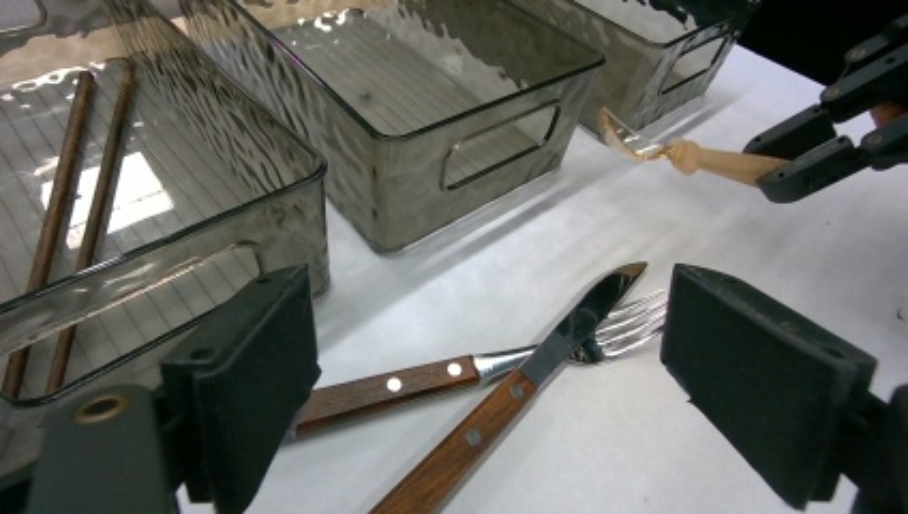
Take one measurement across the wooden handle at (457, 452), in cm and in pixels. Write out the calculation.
Real size ≈ 1.4 cm
Edge pixels: (445, 440), (472, 467)
Size in pixels = √((472 - 445)² + (467 - 440)²) = 38 px
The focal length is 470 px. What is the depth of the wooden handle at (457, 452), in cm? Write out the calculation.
Depth = focal length · real size / size in pixels = 470 · 1.4 / 38 = 17.3 cm
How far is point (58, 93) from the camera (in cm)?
29.2
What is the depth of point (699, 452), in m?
0.199
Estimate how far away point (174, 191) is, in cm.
25.1
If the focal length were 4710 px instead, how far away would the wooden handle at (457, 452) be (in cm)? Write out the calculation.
Depth = focal length · real size / size in pixels = 4710 · 1.4 / 38 = 173.5 cm
